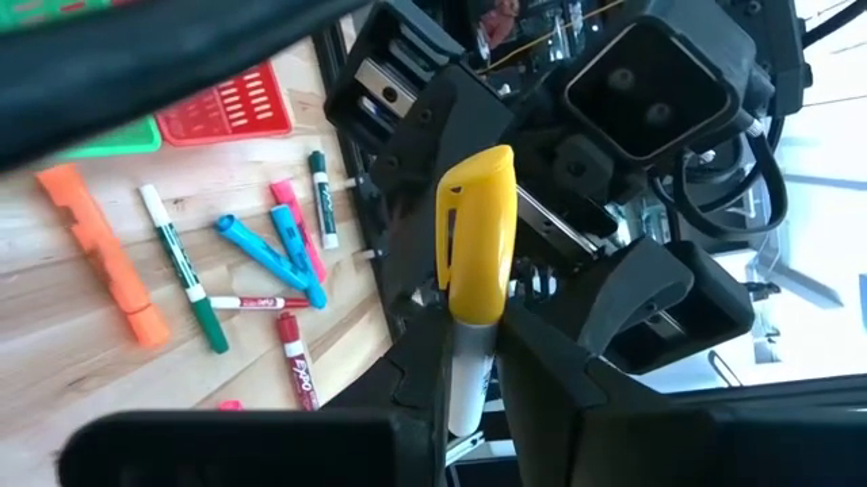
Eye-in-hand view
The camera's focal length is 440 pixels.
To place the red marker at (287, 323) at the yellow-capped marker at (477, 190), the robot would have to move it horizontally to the right in the image.
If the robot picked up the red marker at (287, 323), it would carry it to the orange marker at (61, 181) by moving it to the left in the frame.
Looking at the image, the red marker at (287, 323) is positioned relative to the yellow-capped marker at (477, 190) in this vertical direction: down.
